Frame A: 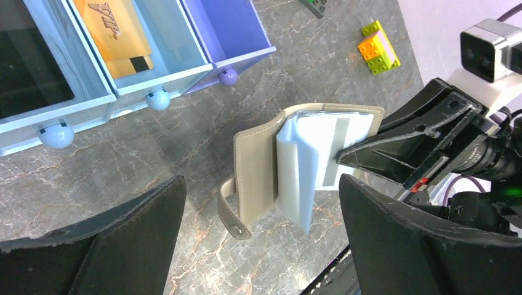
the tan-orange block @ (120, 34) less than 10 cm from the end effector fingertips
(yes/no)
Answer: no
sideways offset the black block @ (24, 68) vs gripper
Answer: left by 17.6 cm
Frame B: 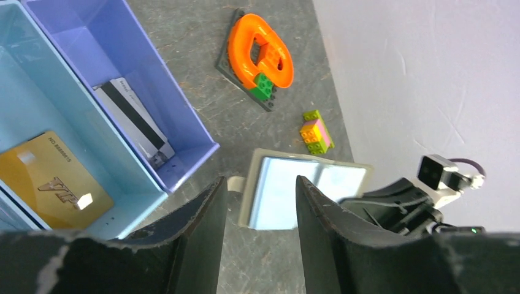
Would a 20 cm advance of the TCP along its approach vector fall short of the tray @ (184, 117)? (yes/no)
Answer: no
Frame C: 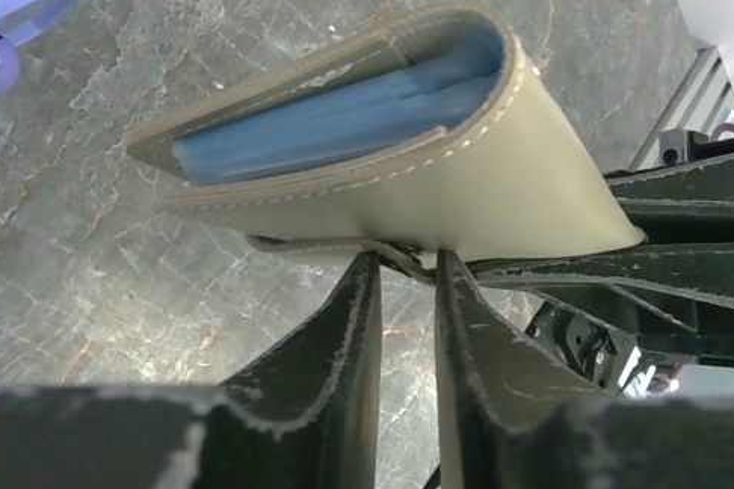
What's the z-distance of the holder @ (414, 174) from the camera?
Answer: 10.3 cm
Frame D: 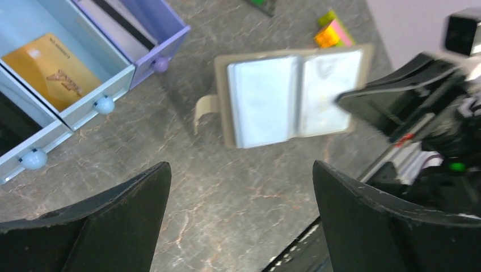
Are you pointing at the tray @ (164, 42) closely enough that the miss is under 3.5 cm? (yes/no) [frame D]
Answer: no
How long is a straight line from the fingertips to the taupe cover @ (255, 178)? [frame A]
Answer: 6.1 cm
